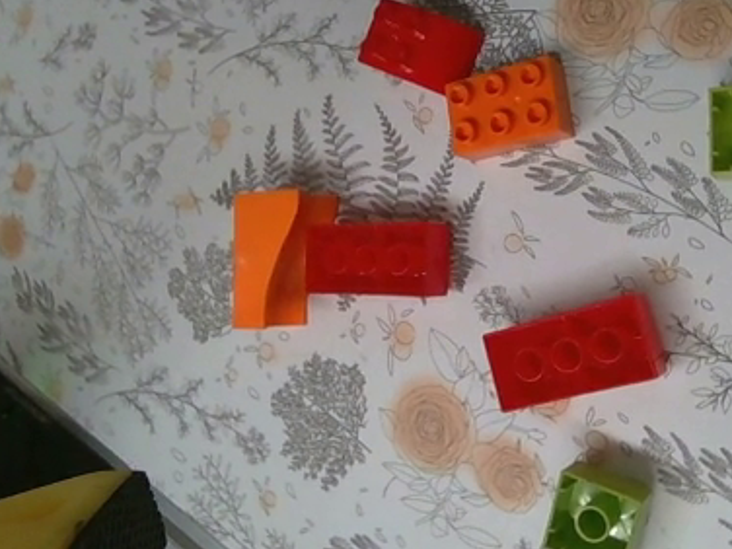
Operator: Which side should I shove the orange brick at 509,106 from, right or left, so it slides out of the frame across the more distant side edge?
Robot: right
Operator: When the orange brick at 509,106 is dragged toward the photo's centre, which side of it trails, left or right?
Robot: right
